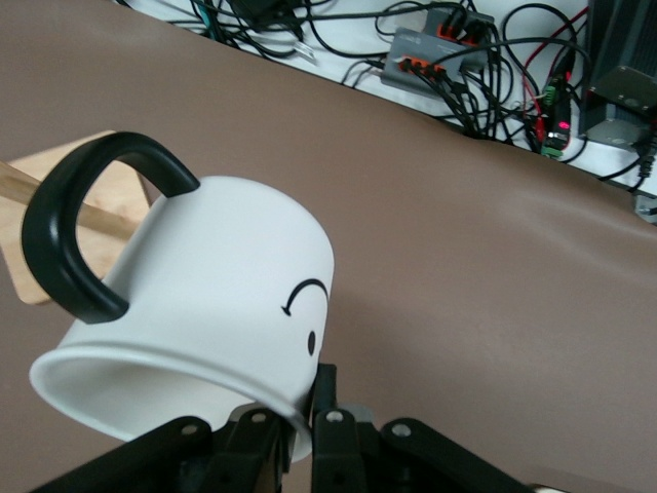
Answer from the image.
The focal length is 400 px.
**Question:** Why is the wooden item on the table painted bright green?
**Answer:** It isn't green; it's plain light wood.

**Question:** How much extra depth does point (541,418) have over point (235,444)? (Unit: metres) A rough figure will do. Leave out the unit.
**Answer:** 0.39

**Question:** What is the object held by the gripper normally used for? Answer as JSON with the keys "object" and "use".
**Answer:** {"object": "mug", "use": "holding drinks"}

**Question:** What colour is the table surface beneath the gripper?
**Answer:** Brown

